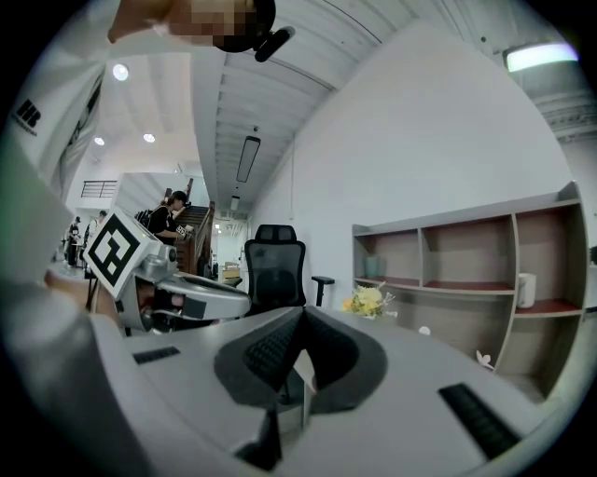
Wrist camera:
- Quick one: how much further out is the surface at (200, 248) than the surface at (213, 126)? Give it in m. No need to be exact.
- ~1.2 metres
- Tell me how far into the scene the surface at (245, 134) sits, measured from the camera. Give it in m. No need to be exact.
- ~1.8 metres
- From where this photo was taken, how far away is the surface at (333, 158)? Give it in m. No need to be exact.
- ~1.1 metres
